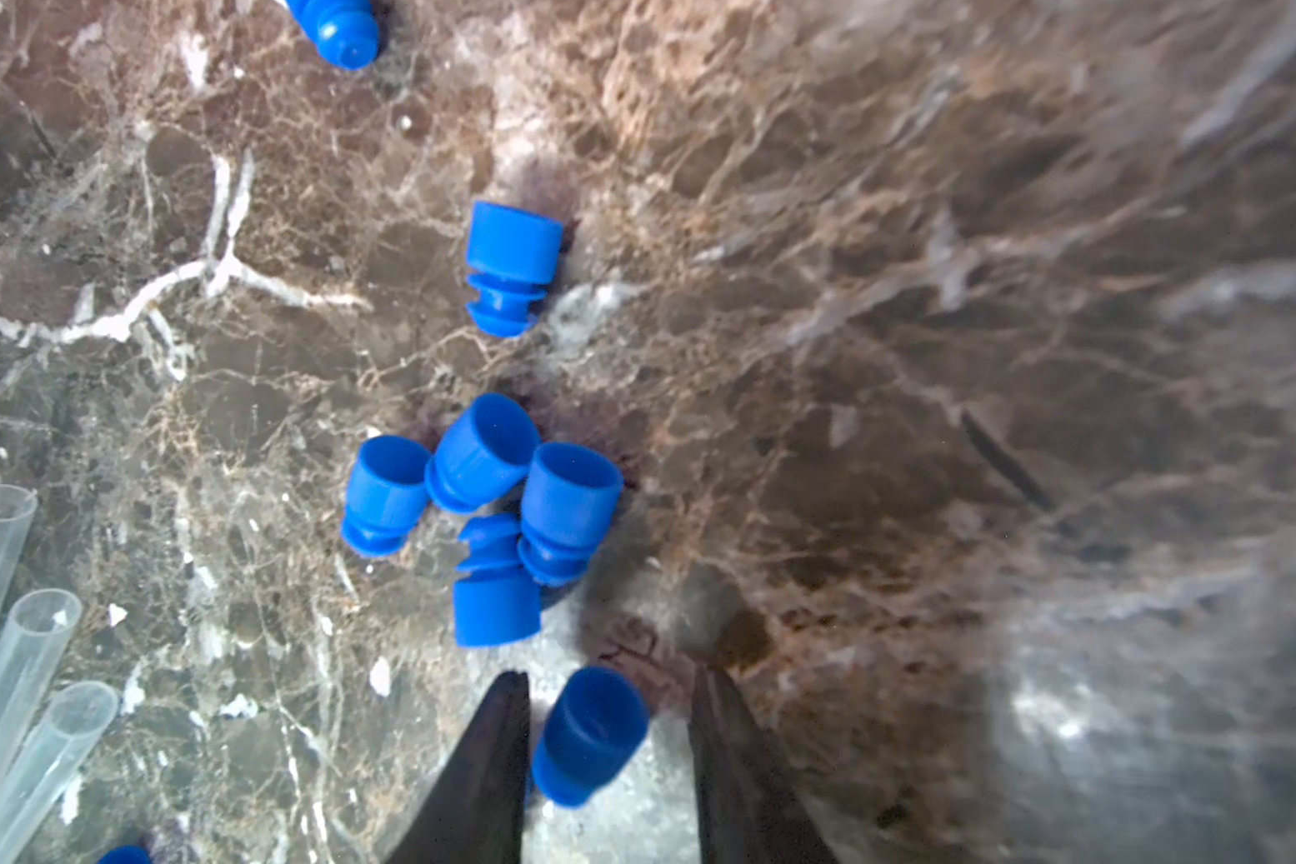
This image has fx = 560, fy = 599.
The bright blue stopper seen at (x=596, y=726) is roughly 14mm across.
